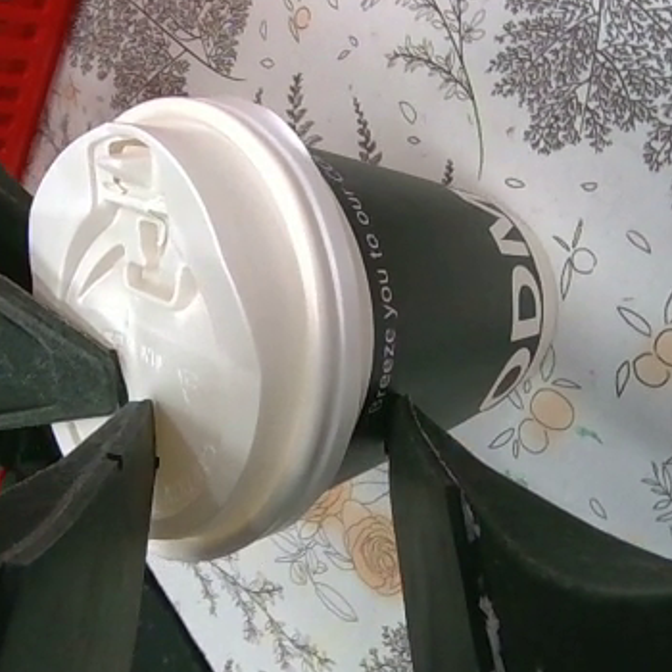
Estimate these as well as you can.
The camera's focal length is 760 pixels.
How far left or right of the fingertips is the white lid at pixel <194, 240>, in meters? 0.013 meters left
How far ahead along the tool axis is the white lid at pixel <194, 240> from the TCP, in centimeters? 1.0 centimeters
